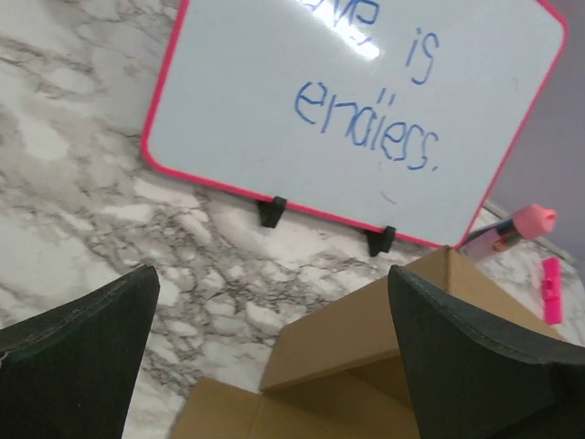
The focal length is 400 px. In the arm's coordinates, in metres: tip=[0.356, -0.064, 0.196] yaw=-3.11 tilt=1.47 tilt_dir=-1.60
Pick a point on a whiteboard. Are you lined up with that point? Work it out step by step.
Whiteboard: at (345, 105)
Going straight down, the gripper lands at: (135, 371)
Error right in the picture ~ 0.117 m
Error up in the picture ~ 0.237 m
Picture right, in the arm's axes = (cos(yaw), sin(yaw)) = (cos(-3.11), sin(-3.11)) = (-1.000, -0.032)
Picture up, in the arm's axes = (-sin(yaw), cos(yaw)) = (0.032, -1.000)
Move = error right * picture right + error up * picture up = 0.117 * (-1.000, -0.032) + 0.237 * (0.032, -1.000) = (-0.109, -0.241) m
Goal = tip + move = (0.356, -0.064) + (-0.109, -0.241) = (0.247, -0.305) m
Length of the move = sqrt((-0.109)**2 + (-0.241)**2) = 0.265 m
Lined up (within 0.02 m)? 0.265 >= 0.02, so no
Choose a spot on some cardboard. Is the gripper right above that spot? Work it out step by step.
Cardboard: at (334, 388)
Going straight down, the gripper lands at: (135, 371)
Error right in the picture ~ 0.176 m
Error up in the picture ~ 0.007 m, after correcting for the viewing angle (in raw pixels, the point is below the landing spot)
Picture right, in the arm's axes = (cos(yaw), sin(yaw)) = (cos(-3.11), sin(-3.11)) = (-1.000, -0.032)
Picture up, in the arm's axes = (-sin(yaw), cos(yaw)) = (0.032, -1.000)
Move = error right * picture right + error up * picture up = 0.176 * (-1.000, -0.032) + 0.007 * (0.032, -1.000) = (-0.176, -0.013) m
Goal = tip + move = (0.356, -0.064) + (-0.176, -0.013) = (0.180, -0.077) m
Length of the move = sqrt((-0.176)**2 + (-0.013)**2) = 0.176 m
Lined up (within 0.02 m)? 0.176 >= 0.02, so no
